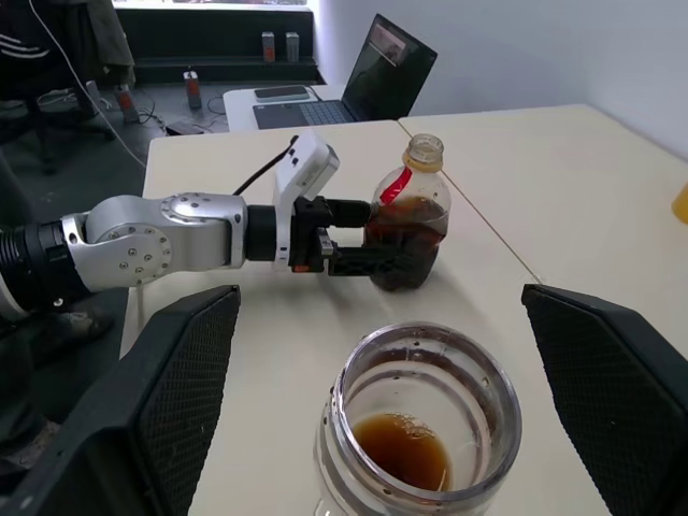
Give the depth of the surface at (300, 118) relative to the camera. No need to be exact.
1118 mm.

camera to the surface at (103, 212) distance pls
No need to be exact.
296 mm.

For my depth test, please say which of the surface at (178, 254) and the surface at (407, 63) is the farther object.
The surface at (407, 63).

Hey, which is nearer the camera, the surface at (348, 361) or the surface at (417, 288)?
The surface at (348, 361).

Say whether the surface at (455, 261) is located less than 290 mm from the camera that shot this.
Nope.

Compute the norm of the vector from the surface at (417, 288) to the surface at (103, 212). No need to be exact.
275 mm.

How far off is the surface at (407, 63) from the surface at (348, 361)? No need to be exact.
893 mm.

